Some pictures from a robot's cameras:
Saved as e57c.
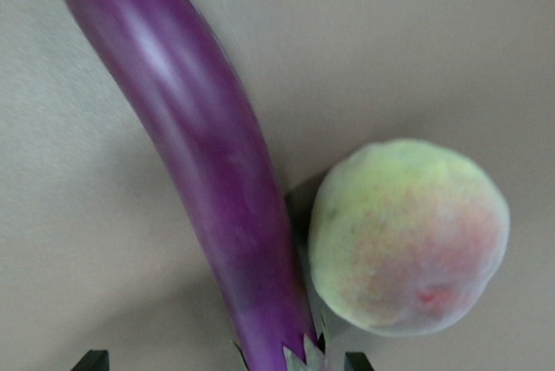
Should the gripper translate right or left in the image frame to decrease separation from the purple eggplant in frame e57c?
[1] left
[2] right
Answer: 1
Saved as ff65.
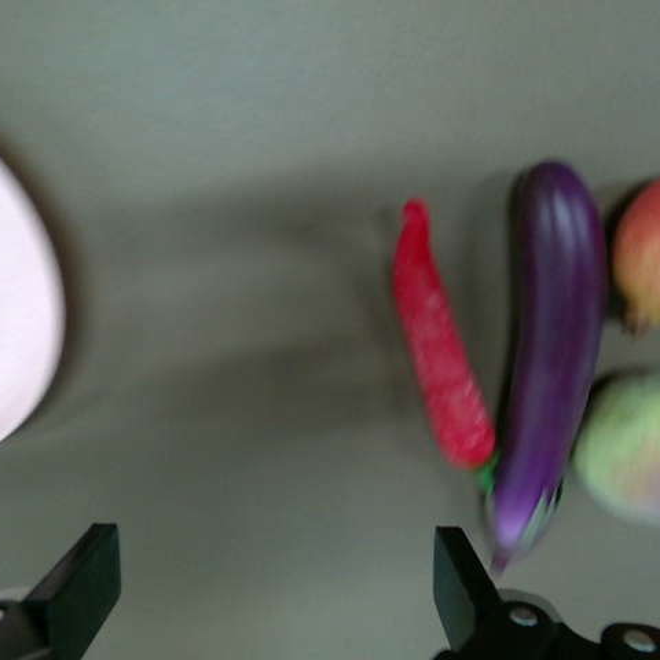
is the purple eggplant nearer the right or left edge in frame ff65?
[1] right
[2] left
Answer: 1
